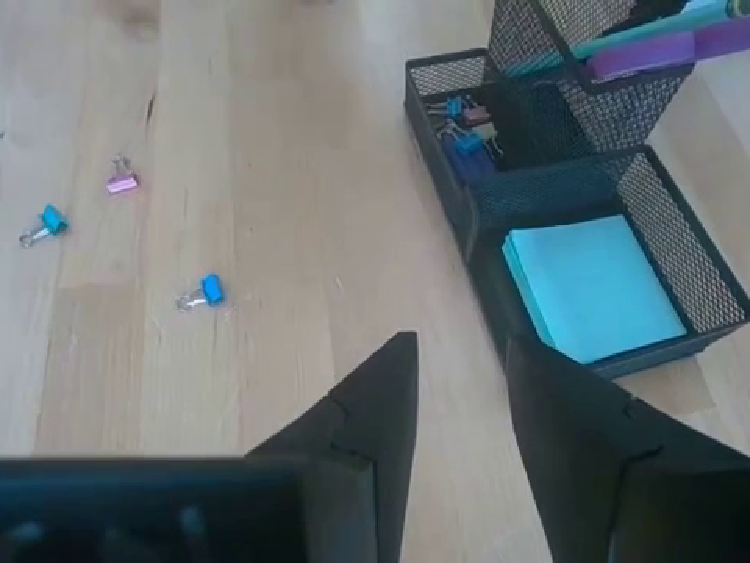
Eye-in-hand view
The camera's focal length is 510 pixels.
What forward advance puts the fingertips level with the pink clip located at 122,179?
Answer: Something like 20.0 centimeters.
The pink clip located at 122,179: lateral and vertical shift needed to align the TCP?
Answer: Jog 18.4 centimeters to the left and 0.8 centimeters up.
